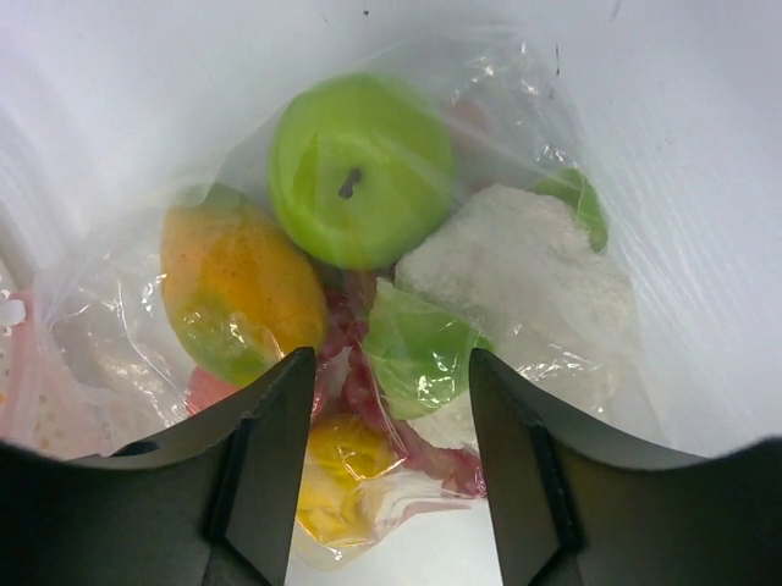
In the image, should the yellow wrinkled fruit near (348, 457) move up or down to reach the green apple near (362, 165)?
Up

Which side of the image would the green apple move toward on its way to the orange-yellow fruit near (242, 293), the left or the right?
Left

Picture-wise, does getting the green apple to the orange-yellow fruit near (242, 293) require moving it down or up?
Down

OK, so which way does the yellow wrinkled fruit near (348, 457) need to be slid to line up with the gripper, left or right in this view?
Right

